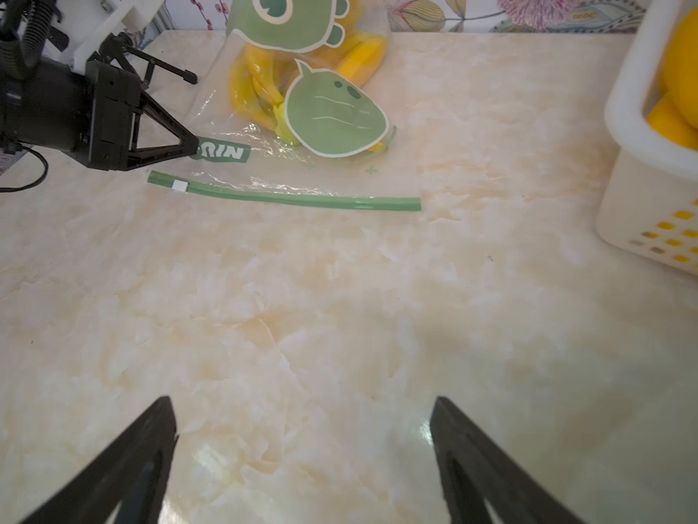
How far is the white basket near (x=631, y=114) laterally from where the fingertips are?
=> right: 6.5 inches
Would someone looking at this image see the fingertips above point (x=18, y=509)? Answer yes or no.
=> yes
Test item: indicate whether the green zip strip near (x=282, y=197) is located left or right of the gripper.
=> left
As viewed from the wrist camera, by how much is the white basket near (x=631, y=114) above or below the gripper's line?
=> up: 3.1 inches
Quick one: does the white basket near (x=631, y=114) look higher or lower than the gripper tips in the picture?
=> higher
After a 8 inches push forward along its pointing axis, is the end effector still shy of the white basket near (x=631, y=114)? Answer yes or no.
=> no
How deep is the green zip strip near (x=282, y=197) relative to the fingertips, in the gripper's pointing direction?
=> approx. 9.8 inches
